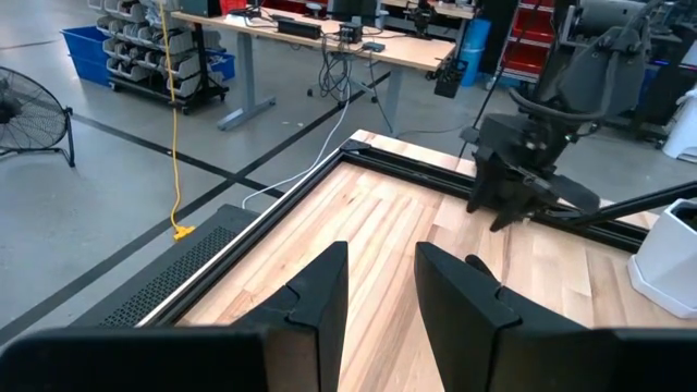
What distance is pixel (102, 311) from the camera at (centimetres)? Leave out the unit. 64.4
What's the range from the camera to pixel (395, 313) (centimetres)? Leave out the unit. 50.5
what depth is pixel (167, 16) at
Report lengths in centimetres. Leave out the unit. 239.6
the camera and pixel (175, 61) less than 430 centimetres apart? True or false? true
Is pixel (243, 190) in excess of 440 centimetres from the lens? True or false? false
